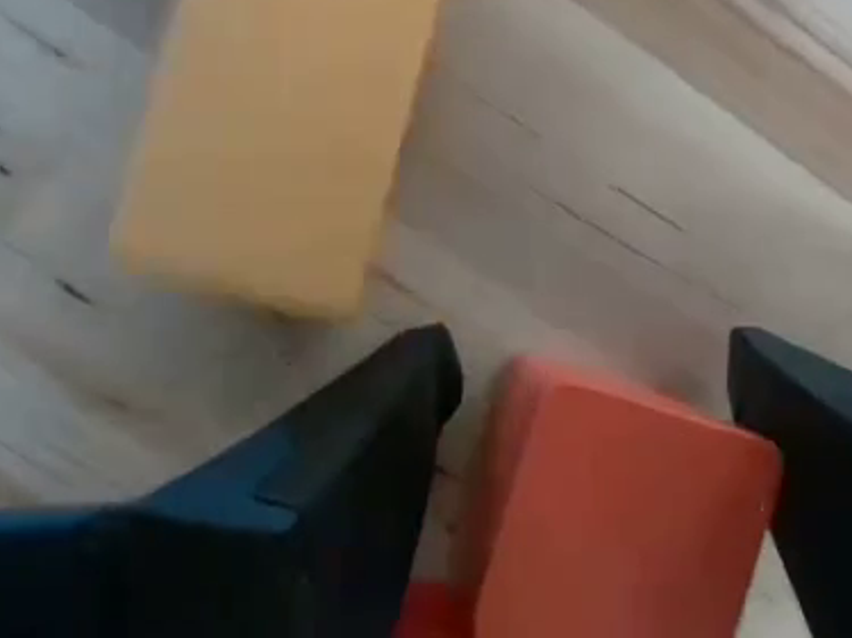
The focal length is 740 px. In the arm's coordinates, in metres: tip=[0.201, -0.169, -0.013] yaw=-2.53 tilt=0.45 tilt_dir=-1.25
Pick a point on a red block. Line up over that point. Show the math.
Red block: pixel (612, 500)
Spot straight below the gripper: (594, 356)
Offset right in the image ≈ -0.004 m
Offset up in the image ≈ -0.013 m
Image right, in the arm's axes = (cos(yaw), sin(yaw)) = (cos(-2.53), sin(-2.53)) = (-0.819, -0.574)
Image up, in the arm's axes = (-sin(yaw), cos(yaw)) = (0.574, -0.819)
Move = offset right * image right + offset up * image up = -0.004 * (-0.819, -0.574) + (-0.013) * (0.574, -0.819) = (-0.004, 0.013) m
New position = tip + move = (0.201, -0.169) + (-0.004, 0.013) = (0.197, -0.156) m
Distance to move = sqrt((-0.004)^2 + 0.013^2) = 0.014 m
Already lined up (within 0.02 m)? 0.014 < 0.02, so yes
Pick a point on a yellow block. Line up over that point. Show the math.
Yellow block: pixel (294, 71)
Spot straight below the gripper: (594, 356)
Offset right in the image ≈ -0.041 m
Offset up in the image ≈ 0.036 m
Image right, in the arm's axes = (cos(yaw), sin(yaw)) = (cos(-2.53), sin(-2.53)) = (-0.819, -0.574)
Image up, in the arm's axes = (-sin(yaw), cos(yaw)) = (0.574, -0.819)
Move = offset right * image right + offset up * image up = -0.041 * (-0.819, -0.574) + 0.036 * (0.574, -0.819) = (0.054, -0.006) m
New position = tip + move = (0.201, -0.169) + (0.054, -0.006) = (0.255, -0.175) m
Distance to move = sqrt(0.054^2 + (-0.006)^2) = 0.054 m
Already lined up (within 0.02 m)? 0.054 >= 0.02, so no
